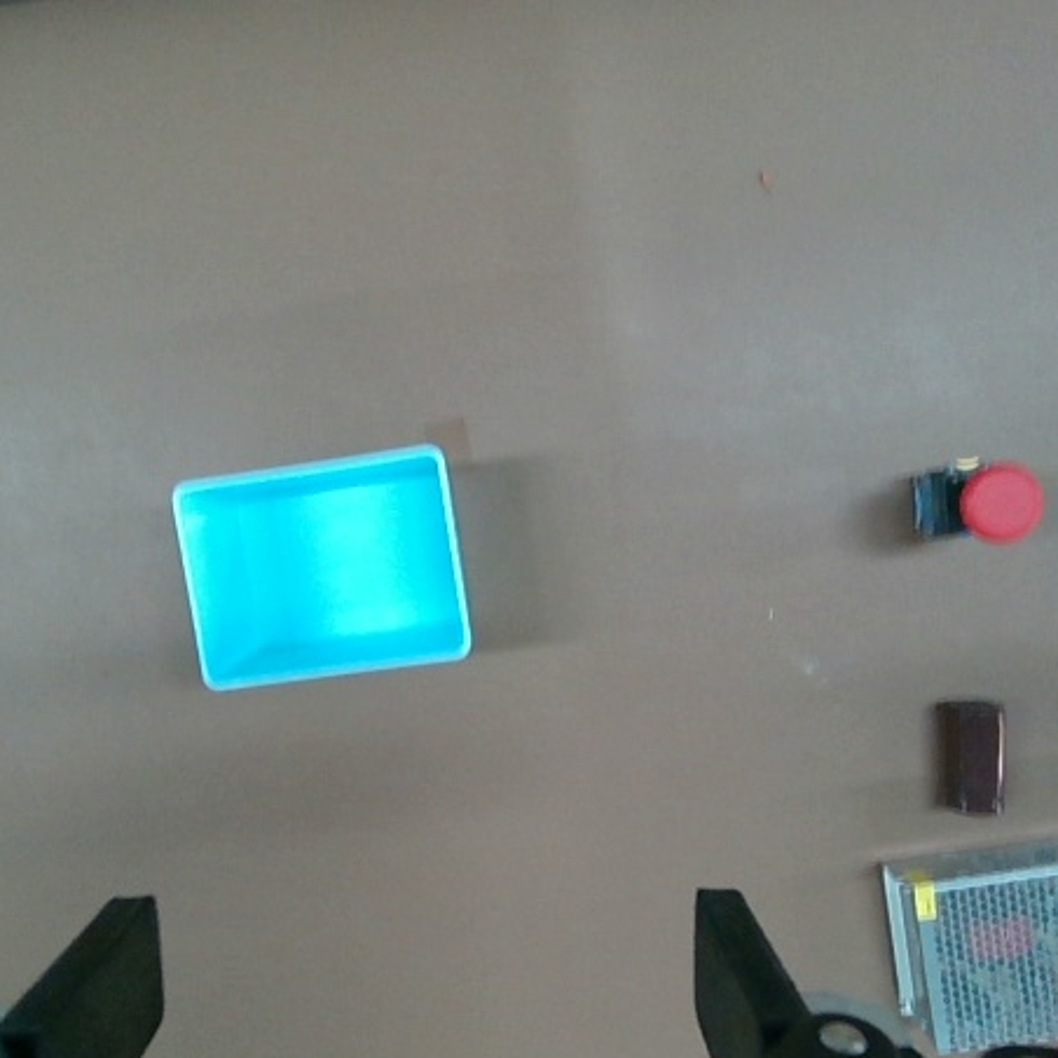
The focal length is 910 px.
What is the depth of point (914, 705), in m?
0.53
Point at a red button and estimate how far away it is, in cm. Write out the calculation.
Position in the image: (1005, 492)
Opposite edges: (960, 502), (1042, 502)
Apparent size = 1042 - 960 = 82 px
Actual size ≈ 4.0 cm
Depth = focal length × actual size / apparent size = 910 × 4.0 / 82 = 44.4 cm
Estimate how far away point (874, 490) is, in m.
0.52
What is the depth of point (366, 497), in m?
0.54
